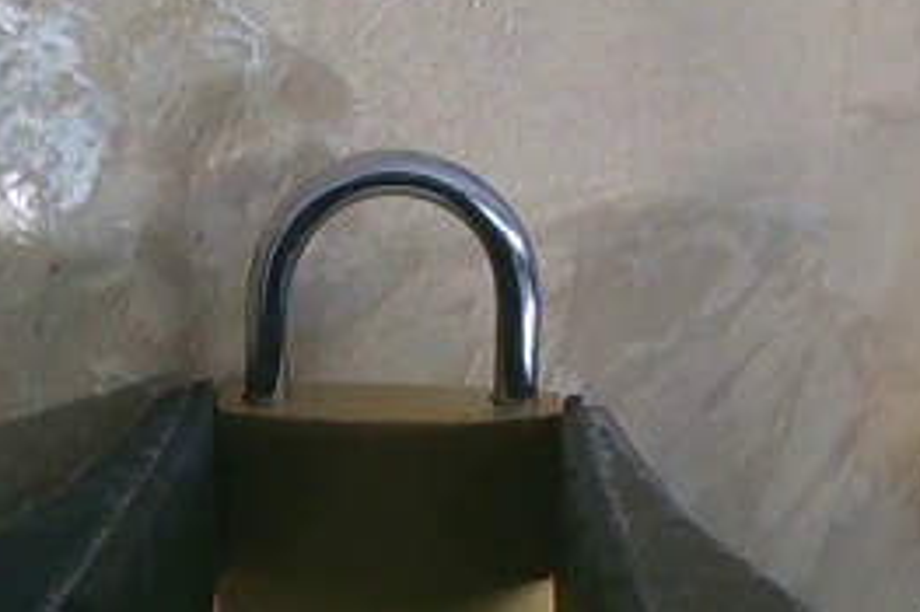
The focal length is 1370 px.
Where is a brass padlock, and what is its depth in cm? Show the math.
Pixel: (386, 508)
Edges: (218, 419), (557, 419)
Span in the image = 557 - 218 = 339 px
Actual span: about 3.4 cm
Distance from the camera = focal length * actual span / span in the image = 1370 * 3.4 / 339 = 13.7 cm
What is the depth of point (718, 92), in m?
0.21
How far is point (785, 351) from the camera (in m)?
0.24
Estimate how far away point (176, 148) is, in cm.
14.5
